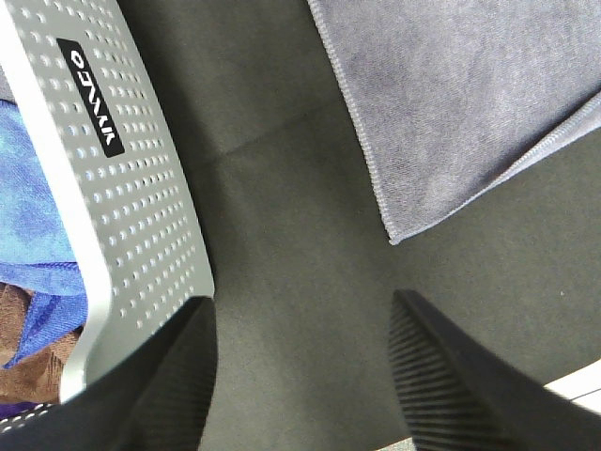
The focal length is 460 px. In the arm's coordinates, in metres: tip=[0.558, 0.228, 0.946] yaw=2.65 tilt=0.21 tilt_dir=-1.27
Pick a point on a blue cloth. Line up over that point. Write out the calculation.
Blue cloth: pixel (38, 263)
Where the gripper would land: (339, 185)
Error right in the image ≈ -0.192 m
Error up in the image ≈ -0.050 m
Image right, in the arm's axes = (cos(yaw), sin(yaw)) = (cos(2.65), sin(2.65)) = (-0.882, 0.472)
Image up, in the arm's axes = (-sin(yaw), cos(yaw)) = (-0.472, -0.882)
Move = error right × image right + error up × image up = -0.192 × (-0.882, 0.472) + (-0.050) × (-0.472, -0.882) = (0.193, -0.047) m
Target = tip + move = (0.558, 0.228) + (0.193, -0.047) = (0.751, 0.181) m
Distance to move = √(0.193² + (-0.047)²) = 0.199 m
Lined up before the move (within 0.02 m)? 0.199 ≥ 0.02, so no
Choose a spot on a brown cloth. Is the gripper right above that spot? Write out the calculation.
Brown cloth: pixel (32, 381)
Where the gripper would land: (339, 185)
Error right in the image ≈ -0.184 m
Error up in the image ≈ -0.117 m
Image right, in the arm's axes = (cos(yaw), sin(yaw)) = (cos(2.65), sin(2.65)) = (-0.882, 0.472)
Image up, in the arm's axes = (-sin(yaw), cos(yaw)) = (-0.472, -0.882)
Move = error right × image right + error up × image up = -0.184 × (-0.882, 0.472) + (-0.117) × (-0.472, -0.882) = (0.218, 0.016) m
Target = tip + move = (0.558, 0.228) + (0.218, 0.016) = (0.776, 0.244) m
Distance to move = √(0.218² + 0.016²) = 0.219 m
Lined up (within 0.02 m)? 0.219 ≥ 0.02, so no
